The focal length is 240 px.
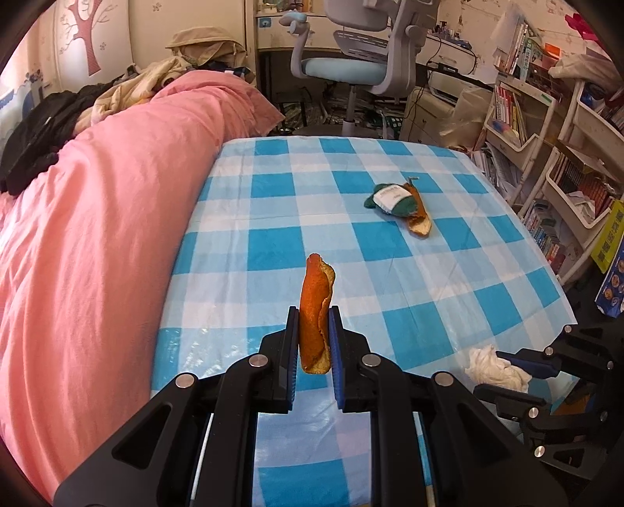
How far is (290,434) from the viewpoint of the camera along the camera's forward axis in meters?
0.13

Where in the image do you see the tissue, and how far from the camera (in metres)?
(495,369), 0.108 metres

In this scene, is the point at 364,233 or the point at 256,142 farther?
the point at 256,142

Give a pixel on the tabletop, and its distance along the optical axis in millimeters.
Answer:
(390, 250), 243 millimeters

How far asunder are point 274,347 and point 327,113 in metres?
1.58

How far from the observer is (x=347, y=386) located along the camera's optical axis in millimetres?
70

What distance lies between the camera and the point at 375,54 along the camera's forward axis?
52.5cm

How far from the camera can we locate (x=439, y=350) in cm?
17.1

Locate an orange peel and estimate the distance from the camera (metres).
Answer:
(315, 312), 0.117 metres

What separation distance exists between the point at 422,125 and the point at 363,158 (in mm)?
1016

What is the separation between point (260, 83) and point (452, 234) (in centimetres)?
126.6

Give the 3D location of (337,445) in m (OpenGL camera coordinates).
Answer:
(0.018, -0.129, -0.124)

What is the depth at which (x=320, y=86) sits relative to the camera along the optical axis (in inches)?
53.82

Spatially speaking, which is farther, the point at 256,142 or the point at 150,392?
the point at 256,142

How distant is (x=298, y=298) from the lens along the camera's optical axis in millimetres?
202

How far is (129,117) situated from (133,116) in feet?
0.05

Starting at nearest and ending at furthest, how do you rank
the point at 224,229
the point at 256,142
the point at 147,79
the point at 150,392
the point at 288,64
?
the point at 150,392 < the point at 224,229 < the point at 256,142 < the point at 147,79 < the point at 288,64

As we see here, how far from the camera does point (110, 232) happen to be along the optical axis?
0.18 m

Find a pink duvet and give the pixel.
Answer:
[98, 218]

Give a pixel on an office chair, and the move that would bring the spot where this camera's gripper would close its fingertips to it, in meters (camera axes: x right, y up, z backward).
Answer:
(359, 66), offset (0.143, 0.581, -0.403)

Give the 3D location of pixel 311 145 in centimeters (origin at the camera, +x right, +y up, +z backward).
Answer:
(0.2, 18.6, -38.2)

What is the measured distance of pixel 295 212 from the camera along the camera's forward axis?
272 millimetres
